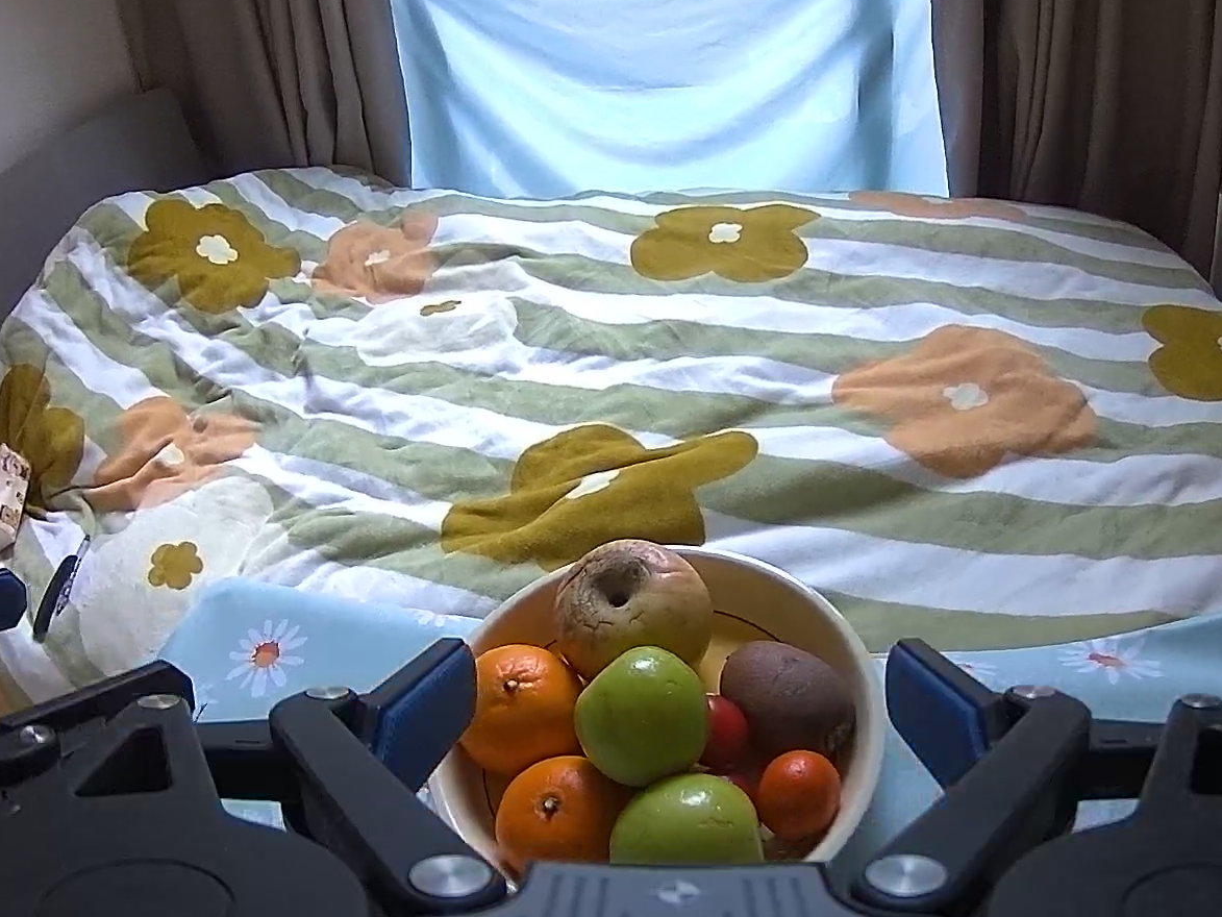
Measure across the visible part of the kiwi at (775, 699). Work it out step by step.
Physical span ≈ 5.1 cm
Edge pixels: (733, 701), (852, 697)
Apparent span = √((852 - 733)² + (701 - 697)²) = 119 px
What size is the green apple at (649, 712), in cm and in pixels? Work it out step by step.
Physical span ≈ 5.0 cm
Edge pixels: (579, 741), (703, 691)
Apparent span = √((703 - 579)² + (741 - 691)²) = 134 px
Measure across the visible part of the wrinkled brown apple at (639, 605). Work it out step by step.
Physical span ≈ 6.9 cm
Edge pixels: (555, 615), (709, 597)
Apparent span = √((709 - 555)² + (615 - 597)²) = 155 px
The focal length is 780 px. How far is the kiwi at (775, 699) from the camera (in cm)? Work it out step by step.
Distance = focal length · physical span / apparent span = 780 · 5.1 / 119 = 33.4 cm
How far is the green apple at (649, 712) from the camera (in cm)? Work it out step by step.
Distance = focal length · physical span / apparent span = 780 · 5.0 / 134 = 29.1 cm
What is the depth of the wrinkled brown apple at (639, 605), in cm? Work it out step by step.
Distance = focal length · physical span / apparent span = 780 · 6.9 / 155 = 34.7 cm
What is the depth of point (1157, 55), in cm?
101.7
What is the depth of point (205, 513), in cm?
75.9
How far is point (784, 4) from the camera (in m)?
1.271
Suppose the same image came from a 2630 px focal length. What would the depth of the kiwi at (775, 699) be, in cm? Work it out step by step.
Distance = focal length · physical span / apparent span = 2630 · 5.1 / 119 = 112.7 cm
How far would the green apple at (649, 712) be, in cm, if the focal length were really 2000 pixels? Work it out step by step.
Distance = focal length · physical span / apparent span = 2000 · 5.0 / 134 = 74.6 cm
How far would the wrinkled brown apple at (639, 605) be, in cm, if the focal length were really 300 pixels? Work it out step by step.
Distance = focal length · physical span / apparent span = 300 · 6.9 / 155 = 13.4 cm
